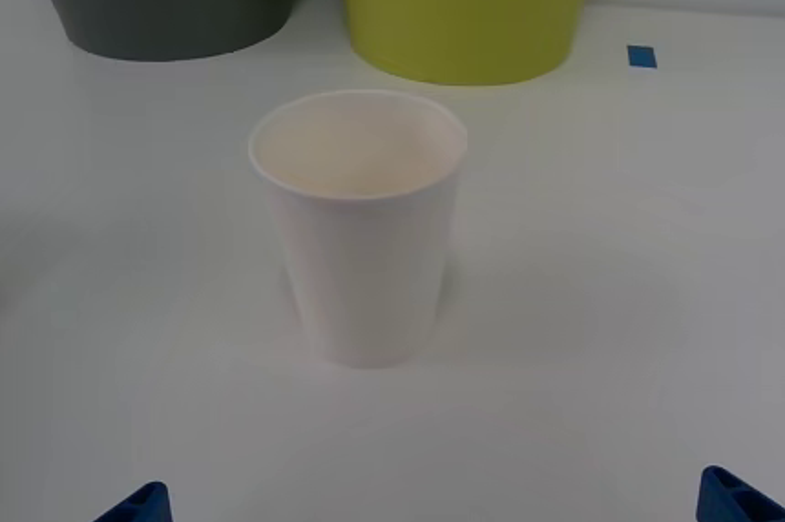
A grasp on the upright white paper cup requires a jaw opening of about 6.1 centimetres.
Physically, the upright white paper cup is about 9.8 centimetres in length.
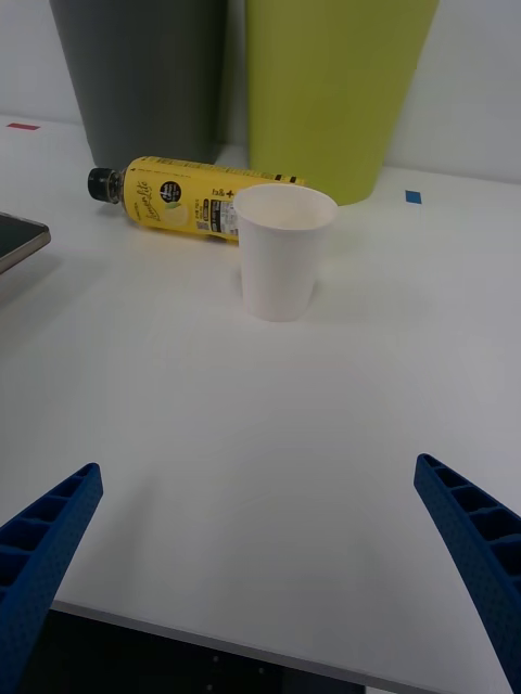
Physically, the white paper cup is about 10.2 centimetres in length.
